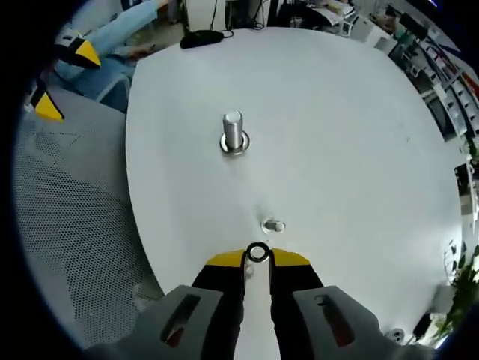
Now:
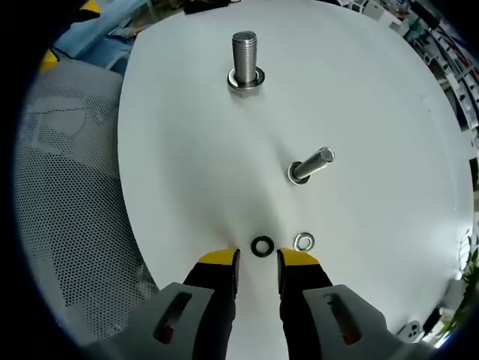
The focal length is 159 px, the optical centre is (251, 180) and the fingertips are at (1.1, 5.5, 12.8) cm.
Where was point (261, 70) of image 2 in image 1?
[247, 135]
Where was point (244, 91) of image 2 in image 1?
[233, 154]
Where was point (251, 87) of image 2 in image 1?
[239, 152]
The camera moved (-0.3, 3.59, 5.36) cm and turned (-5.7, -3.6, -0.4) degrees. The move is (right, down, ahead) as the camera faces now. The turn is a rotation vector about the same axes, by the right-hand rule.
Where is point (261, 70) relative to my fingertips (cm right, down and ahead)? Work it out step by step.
Match in image 1: (247, 135)
Lens distortion: too large to triangulate
Depth ≈ 13.4 cm
Right of the camera ≈ 1.0 cm
Down from the camera ≈ -11.2 cm
Offset = (right, down, depth) − fingertips = (1.0, -11.2, 13.4) − (1.1, 5.5, 12.8) = (-0.1, -16.7, 0.6) cm
If I closed now, would that point be between the fingertips? no
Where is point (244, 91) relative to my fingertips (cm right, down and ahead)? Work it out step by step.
Match in image 1: (233, 154)
Lens distortion: too large to triangulate
Depth ≈ 13.7 cm
Right of the camera ≈ -0.7 cm
Down from the camera ≈ -8.7 cm
Offset = (right, down, depth) − fingertips = (-0.7, -8.7, 13.7) − (1.1, 5.5, 12.8) = (-1.8, -14.2, 0.9) cm
If I closed now, would that point be between the fingertips? no
